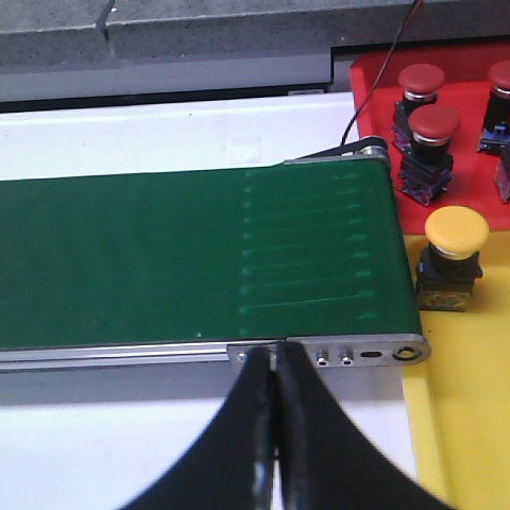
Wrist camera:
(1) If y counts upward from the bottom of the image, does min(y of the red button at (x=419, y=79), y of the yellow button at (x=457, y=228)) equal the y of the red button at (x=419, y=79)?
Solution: no
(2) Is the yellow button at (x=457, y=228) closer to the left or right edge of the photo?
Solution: right
